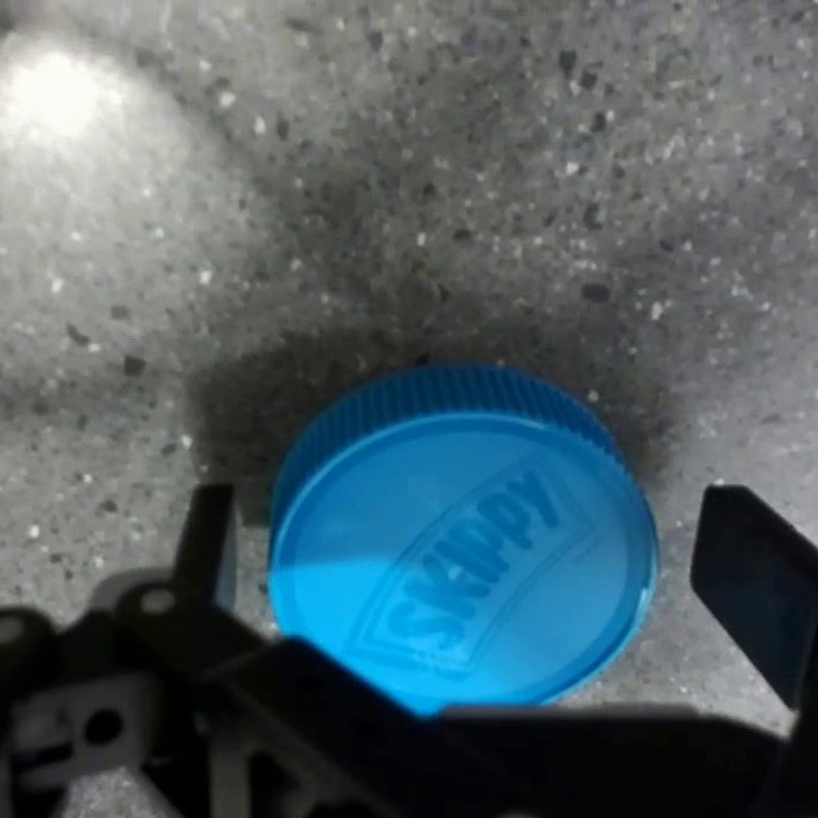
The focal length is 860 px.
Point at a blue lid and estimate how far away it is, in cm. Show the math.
Location: (463, 544)
Endpoints: (272, 538), (656, 538)
Size in the image = 656 - 272 = 384 px
True size ≈ 6.8 cm
Depth = focal length · true size / size in the image = 860 · 6.8 / 384 = 15.2 cm
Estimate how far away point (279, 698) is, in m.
0.09
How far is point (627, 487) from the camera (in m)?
0.15
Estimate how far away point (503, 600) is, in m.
0.16
